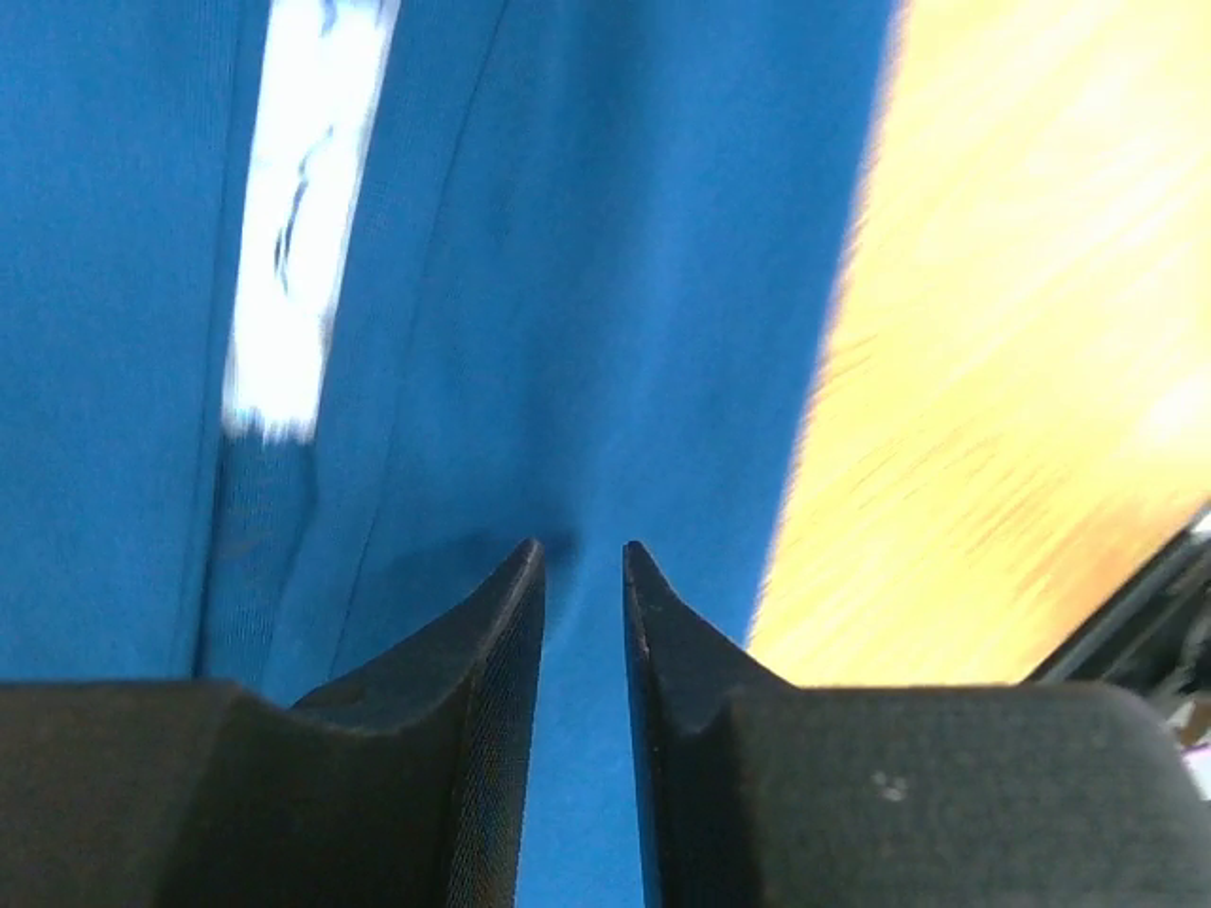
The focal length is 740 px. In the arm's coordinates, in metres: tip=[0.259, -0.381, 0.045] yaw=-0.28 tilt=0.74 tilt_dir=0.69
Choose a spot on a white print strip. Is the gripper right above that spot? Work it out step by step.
White print strip: at (326, 48)
Where the gripper would land: (540, 524)
Offset right in the image ≈ -0.037 m
Offset up in the image ≈ 0.091 m
Image right, in the arm's axes = (cos(yaw), sin(yaw)) = (cos(-0.28), sin(-0.28)) = (0.961, -0.276)
Image up, in the arm's axes = (-sin(yaw), cos(yaw)) = (0.276, 0.961)
Move = offset right · image right + offset up · image up = -0.037 · (0.961, -0.276) + 0.091 · (0.276, 0.961) = (-0.010, 0.098) m
Goal = tip + move = (0.259, -0.381) + (-0.010, 0.098) = (0.249, -0.283) m
Distance to move = √((-0.010)² + 0.098²) = 0.099 m
Lined up (within 0.02 m)? 0.099 ≥ 0.02, so no
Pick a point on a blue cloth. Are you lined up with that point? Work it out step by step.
Blue cloth: at (595, 246)
Where the gripper would land: (540, 524)
Offset right in the image ≈ 0.012 m
Offset up in the image ≈ 0.060 m
Image right, in the arm's axes = (cos(yaw), sin(yaw)) = (cos(-0.28), sin(-0.28)) = (0.961, -0.276)
Image up, in the arm's axes = (-sin(yaw), cos(yaw)) = (0.276, 0.961)
Move = offset right · image right + offset up · image up = 0.012 · (0.961, -0.276) + 0.060 · (0.276, 0.961) = (0.028, 0.054) m
Goal = tip + move = (0.259, -0.381) + (0.028, 0.054) = (0.287, -0.327) m
Distance to move = √(0.028² + 0.054²) = 0.061 m
Lined up (within 0.02 m)? 0.061 ≥ 0.02, so no
